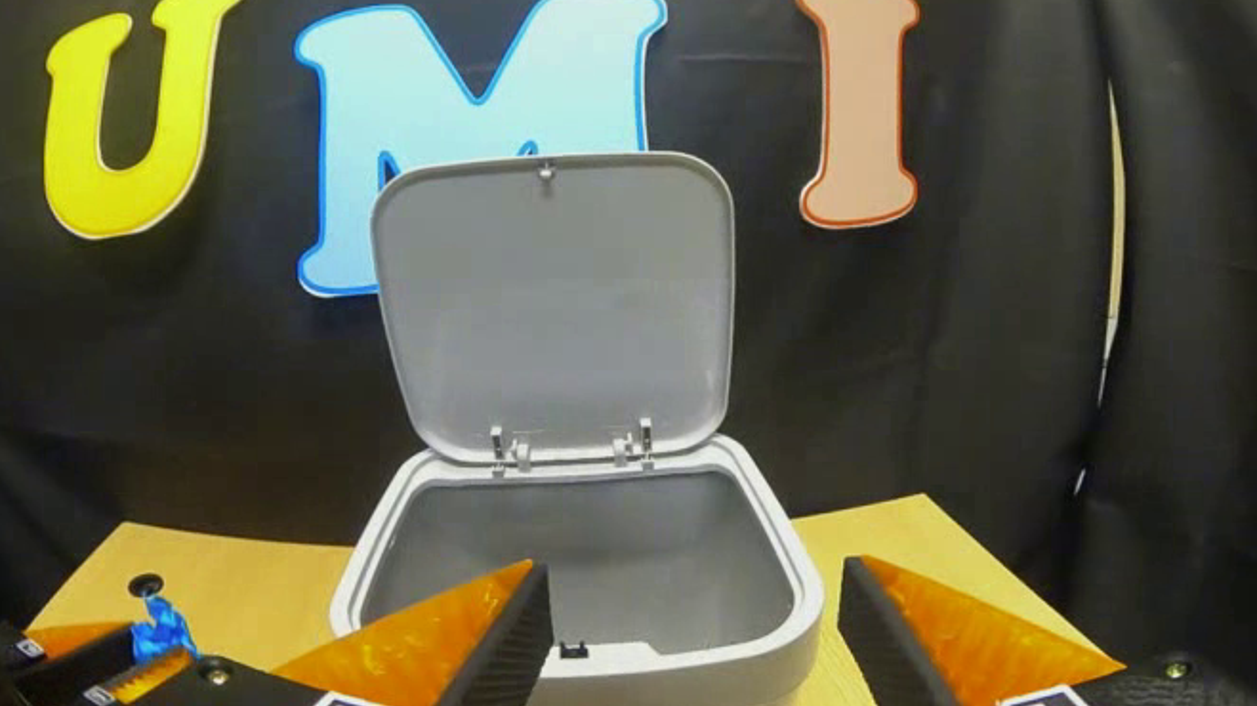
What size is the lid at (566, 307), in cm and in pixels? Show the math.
Physical size ≈ 18.3 cm
Edges: (384, 315), (731, 301)
Size in the image = √((731 − 384)² + (315 − 301)²) = 347 px
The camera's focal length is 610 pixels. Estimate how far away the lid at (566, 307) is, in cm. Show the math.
Distance from the camera = focal length × physical size / size in the image = 610 × 18.3 / 347 = 32.2 cm
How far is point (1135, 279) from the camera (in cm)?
58.2
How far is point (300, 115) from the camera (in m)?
0.45
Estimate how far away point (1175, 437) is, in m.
0.53
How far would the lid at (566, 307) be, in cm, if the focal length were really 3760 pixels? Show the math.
Distance from the camera = focal length × physical size / size in the image = 3760 × 18.3 / 347 = 198.3 cm
